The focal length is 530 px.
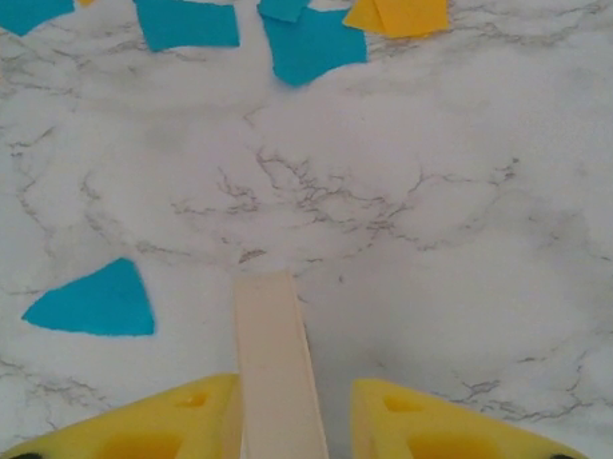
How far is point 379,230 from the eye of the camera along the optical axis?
284mm

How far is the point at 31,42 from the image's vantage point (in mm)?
334

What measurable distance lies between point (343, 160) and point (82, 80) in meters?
0.173

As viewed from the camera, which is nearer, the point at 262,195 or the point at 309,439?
the point at 309,439

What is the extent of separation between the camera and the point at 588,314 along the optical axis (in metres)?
0.267

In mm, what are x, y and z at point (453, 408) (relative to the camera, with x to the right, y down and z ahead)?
(21, 26, 78)

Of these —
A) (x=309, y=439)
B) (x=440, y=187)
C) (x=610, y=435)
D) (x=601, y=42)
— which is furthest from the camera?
(x=601, y=42)

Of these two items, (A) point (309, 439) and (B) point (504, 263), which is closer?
(A) point (309, 439)

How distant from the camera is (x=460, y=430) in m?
0.072

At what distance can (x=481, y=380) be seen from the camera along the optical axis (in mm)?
257

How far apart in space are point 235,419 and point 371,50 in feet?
0.936

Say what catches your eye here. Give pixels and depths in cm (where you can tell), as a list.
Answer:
- cream flat stick (274,355)
- lone blue scrap (96,302): 27.2 cm

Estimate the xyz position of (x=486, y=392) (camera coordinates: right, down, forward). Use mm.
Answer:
(85, 77, 255)

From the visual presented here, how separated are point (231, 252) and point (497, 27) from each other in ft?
0.728

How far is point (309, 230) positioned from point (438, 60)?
0.139 m

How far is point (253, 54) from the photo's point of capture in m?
0.328

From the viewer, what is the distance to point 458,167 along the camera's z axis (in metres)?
0.297

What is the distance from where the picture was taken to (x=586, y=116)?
30.8 cm
